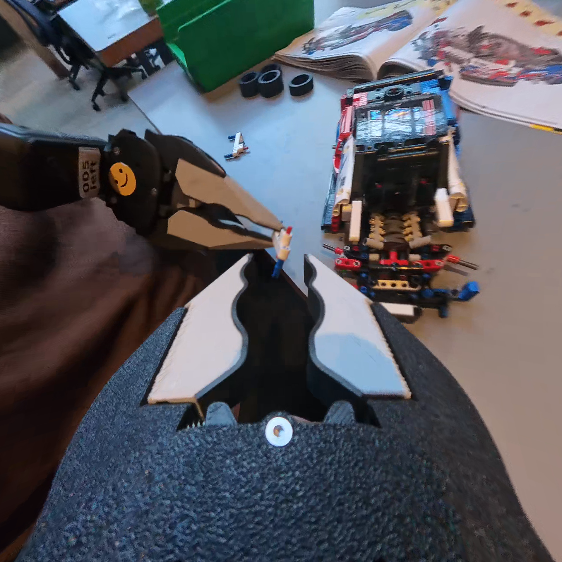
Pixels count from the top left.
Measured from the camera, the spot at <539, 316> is 0.18 m away.
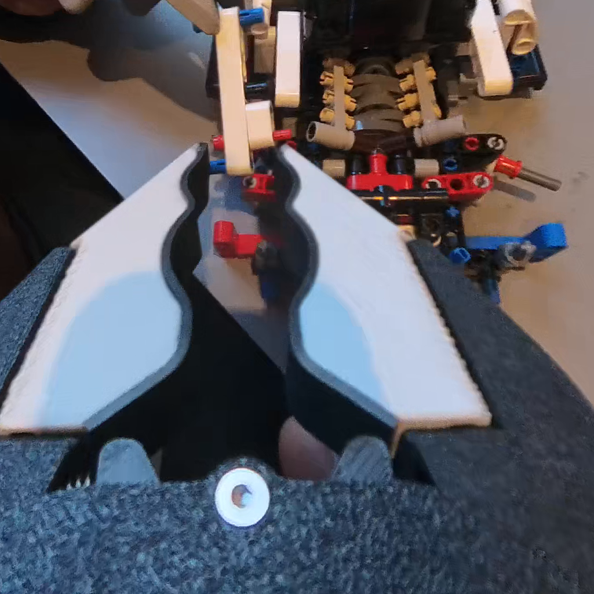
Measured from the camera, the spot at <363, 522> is 0.06 m away.
